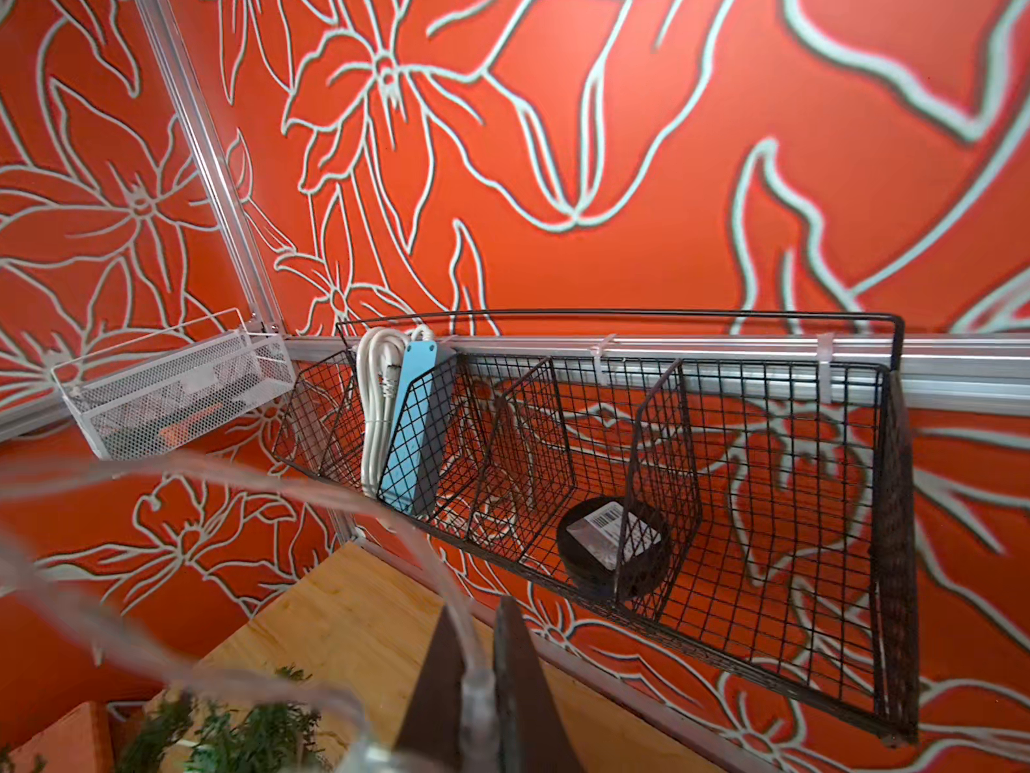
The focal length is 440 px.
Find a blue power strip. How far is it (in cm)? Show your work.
Position in the image: (410, 478)
Opposite edges: (392, 423), (445, 432)
Apparent size = sqrt((445 - 392)**2 + (432 - 423)**2) = 54 px
Actual size ~ 5.4 cm
Depth = focal length * actual size / apparent size = 440 * 5.4 / 54 = 44.0 cm
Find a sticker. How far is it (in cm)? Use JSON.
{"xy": [596, 533], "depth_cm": 33.0}
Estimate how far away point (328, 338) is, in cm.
68.9
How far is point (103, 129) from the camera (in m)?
0.62
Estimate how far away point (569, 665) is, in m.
0.56
